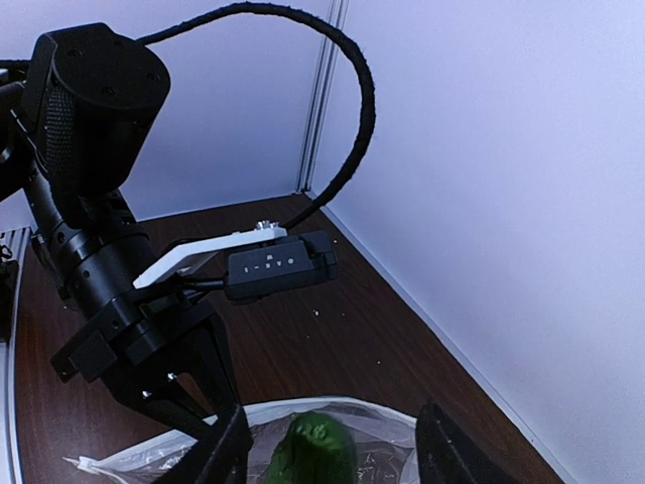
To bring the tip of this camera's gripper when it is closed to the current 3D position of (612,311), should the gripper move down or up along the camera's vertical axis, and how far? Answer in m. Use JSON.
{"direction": "down", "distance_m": 0.041}

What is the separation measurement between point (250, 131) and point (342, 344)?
0.526 meters

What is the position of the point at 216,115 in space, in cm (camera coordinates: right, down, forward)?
(-24.6, -27.5, 69.6)

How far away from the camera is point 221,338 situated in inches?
6.91

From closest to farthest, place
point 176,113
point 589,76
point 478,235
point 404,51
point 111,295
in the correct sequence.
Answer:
point 111,295, point 589,76, point 478,235, point 404,51, point 176,113

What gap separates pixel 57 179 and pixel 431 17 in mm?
607

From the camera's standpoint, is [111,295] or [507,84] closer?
[111,295]

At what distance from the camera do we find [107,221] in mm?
154

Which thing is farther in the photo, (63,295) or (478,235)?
(478,235)

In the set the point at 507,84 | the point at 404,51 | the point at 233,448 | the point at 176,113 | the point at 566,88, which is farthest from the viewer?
the point at 176,113

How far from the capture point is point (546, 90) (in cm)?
37.2

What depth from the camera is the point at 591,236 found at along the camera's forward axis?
14.21 inches

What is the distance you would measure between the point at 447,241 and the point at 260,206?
0.448 metres

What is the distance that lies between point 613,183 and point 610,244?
0.261 ft

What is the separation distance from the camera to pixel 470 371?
21.42 inches

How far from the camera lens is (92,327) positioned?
0.384 ft

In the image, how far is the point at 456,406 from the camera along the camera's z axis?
1.573ft

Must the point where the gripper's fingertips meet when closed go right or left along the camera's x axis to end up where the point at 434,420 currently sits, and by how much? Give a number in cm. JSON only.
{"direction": "right", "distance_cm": 2.6}

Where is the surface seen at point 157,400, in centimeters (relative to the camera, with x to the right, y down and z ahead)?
(-9.0, 8.5, 15.2)

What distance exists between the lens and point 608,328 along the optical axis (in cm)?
34.7

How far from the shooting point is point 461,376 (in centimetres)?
52.9

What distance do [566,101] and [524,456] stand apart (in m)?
0.535

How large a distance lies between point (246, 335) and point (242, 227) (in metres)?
0.283

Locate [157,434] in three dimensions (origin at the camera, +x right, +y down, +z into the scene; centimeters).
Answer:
(-22.2, 25.4, 36.0)

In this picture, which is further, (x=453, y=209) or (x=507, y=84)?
(x=453, y=209)

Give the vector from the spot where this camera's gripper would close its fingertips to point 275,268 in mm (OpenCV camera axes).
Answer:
(-24, -42, 55)

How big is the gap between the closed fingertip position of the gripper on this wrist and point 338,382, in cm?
42.6
